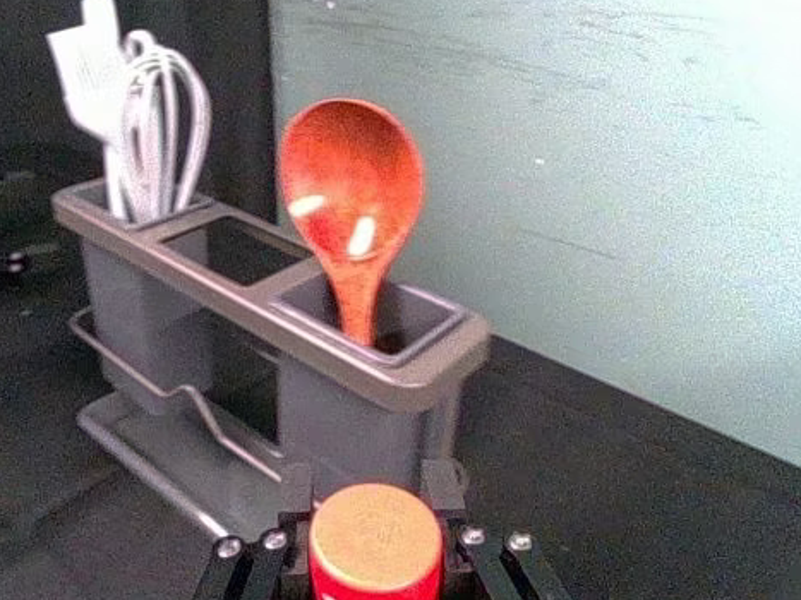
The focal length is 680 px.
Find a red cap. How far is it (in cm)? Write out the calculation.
Location: (378, 552)
Endpoints: (309, 554), (445, 554)
Size in pixels = 445 - 309 = 136 px
True size ~ 2.6 cm
Depth = focal length * true size / size in pixels = 680 * 2.6 / 136 = 13.0 cm
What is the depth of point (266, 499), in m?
0.377
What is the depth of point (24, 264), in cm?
42.8
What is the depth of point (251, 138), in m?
1.018
